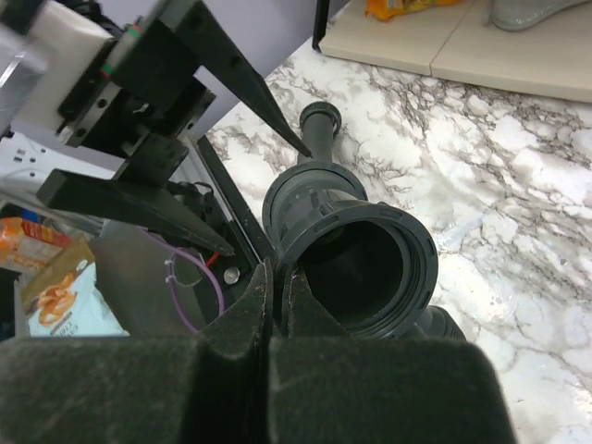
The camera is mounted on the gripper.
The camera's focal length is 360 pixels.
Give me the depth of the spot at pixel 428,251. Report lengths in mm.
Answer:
Close to 148mm.
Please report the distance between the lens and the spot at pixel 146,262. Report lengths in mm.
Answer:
Looks like 707mm.
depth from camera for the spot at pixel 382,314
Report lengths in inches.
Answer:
6.4in.
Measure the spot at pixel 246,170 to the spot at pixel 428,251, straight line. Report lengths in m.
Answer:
0.567m
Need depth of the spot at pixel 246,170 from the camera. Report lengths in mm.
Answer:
Around 683mm.
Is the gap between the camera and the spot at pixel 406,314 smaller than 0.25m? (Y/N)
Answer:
Y
